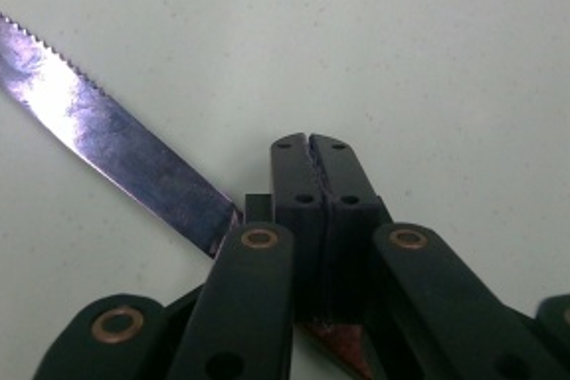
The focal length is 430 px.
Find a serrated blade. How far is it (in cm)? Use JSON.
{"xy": [84, 117], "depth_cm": 10.5}
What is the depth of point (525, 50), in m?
0.128
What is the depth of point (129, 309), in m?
0.061
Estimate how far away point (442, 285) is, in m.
0.064
